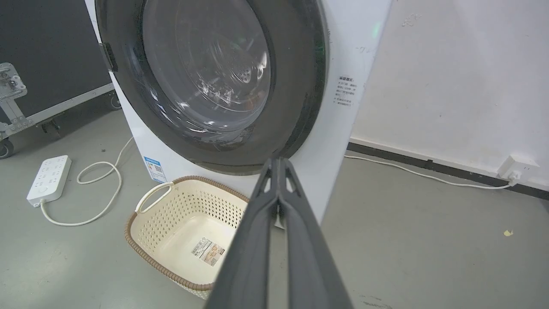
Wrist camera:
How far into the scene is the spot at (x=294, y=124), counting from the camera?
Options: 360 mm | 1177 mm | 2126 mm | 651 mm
360 mm
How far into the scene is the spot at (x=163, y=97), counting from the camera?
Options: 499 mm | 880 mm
499 mm
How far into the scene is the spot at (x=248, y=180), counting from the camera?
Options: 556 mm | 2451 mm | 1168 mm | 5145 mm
556 mm
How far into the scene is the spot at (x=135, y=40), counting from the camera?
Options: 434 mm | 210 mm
434 mm
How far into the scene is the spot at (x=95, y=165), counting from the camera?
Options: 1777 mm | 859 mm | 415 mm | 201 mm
859 mm
